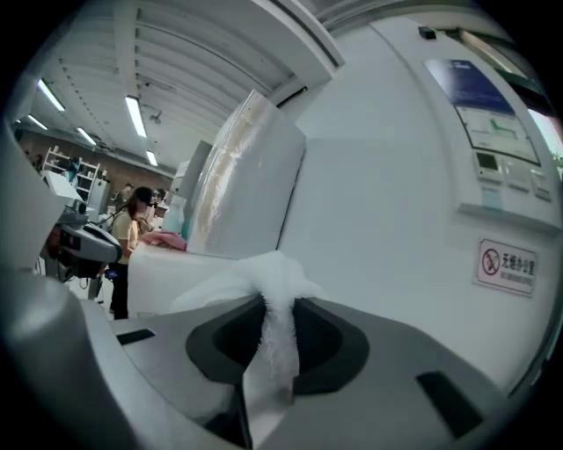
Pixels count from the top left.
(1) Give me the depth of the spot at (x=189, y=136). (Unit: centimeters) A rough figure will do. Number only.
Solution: 207
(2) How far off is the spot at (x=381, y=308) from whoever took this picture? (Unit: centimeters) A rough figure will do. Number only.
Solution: 27
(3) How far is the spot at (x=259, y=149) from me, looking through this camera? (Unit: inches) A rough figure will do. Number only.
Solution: 18
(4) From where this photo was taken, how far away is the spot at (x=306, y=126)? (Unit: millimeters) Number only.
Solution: 694
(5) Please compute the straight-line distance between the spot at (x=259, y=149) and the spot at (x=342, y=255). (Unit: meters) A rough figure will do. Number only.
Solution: 0.48
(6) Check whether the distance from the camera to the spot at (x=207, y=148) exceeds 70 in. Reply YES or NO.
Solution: NO
